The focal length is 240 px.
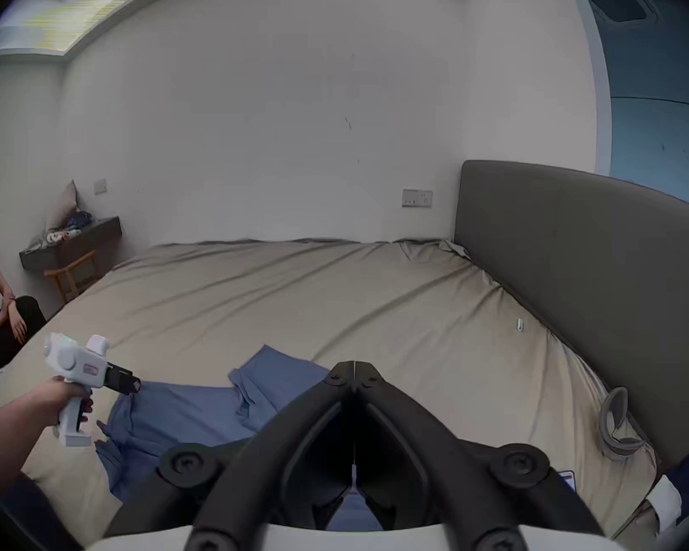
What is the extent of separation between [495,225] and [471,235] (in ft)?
0.720

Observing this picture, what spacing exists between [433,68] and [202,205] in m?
1.530

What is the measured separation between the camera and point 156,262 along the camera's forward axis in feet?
3.455

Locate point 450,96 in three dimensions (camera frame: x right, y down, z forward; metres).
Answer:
(0.579, -0.986, 0.999)

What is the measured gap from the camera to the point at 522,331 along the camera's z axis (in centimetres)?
60.1

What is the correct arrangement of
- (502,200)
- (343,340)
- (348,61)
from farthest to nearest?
(348,61), (502,200), (343,340)

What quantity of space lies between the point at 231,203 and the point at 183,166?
0.392 metres

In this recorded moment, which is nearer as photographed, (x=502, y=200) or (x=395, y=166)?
(x=502, y=200)

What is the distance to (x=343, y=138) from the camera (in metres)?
1.116

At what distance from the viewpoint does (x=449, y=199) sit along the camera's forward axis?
1271 millimetres

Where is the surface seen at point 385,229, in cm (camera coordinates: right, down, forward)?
(23.2, -26.3, 134.3)

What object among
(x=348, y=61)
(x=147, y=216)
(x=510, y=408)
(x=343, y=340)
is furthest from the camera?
(x=147, y=216)

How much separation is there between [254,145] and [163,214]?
2.451ft

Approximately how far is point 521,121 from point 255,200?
4.494 feet

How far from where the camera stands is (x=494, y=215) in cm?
89.9

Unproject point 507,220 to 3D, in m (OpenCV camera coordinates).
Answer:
(0.655, -0.215, 0.810)

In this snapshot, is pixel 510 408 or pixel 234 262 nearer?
pixel 510 408

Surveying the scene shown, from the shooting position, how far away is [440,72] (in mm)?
939

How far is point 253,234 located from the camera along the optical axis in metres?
1.326

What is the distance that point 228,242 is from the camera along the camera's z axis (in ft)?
4.363

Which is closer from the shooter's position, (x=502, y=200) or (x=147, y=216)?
(x=502, y=200)

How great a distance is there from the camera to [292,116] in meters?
1.052

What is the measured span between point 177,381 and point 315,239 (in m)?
1.042
